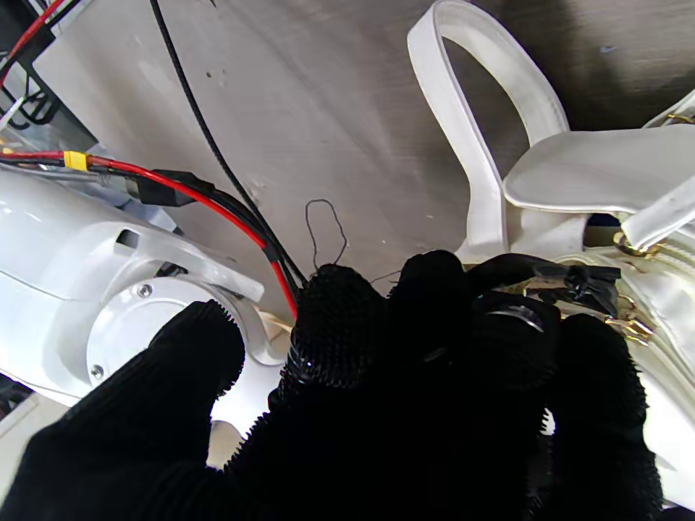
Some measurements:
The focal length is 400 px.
Along the camera's viewing axis, point (321, 131) is 0.33 metres out.
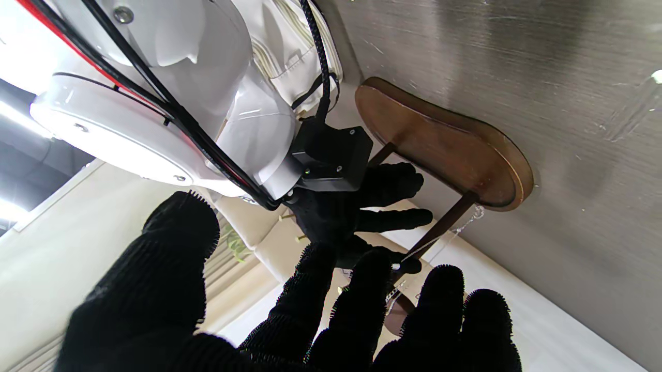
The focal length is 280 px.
Along the camera's viewing axis, point (431, 251) is 0.50 metres out.
